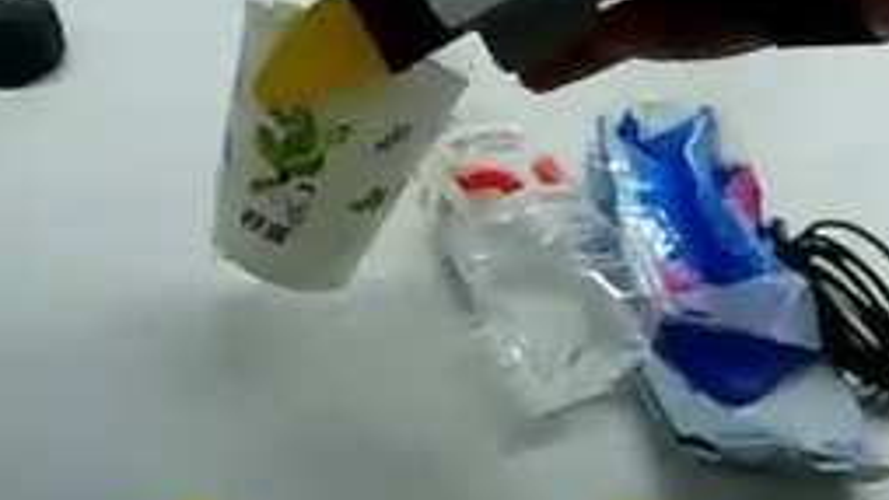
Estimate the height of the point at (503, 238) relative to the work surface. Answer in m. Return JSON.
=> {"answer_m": 0.037}
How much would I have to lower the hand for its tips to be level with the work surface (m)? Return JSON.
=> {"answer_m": 0.096}
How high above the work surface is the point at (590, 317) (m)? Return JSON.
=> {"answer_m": 0.016}
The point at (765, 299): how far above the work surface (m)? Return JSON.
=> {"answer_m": 0.043}
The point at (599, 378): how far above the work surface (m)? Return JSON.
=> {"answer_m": 0.000}
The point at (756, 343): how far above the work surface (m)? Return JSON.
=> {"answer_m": 0.022}
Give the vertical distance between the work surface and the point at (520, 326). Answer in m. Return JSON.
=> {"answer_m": 0.000}
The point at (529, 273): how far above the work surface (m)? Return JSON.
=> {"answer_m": 0.025}
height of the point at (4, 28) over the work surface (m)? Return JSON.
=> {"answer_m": 0.030}
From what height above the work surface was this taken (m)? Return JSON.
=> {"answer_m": 0.208}
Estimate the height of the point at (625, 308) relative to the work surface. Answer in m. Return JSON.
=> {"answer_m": 0.024}
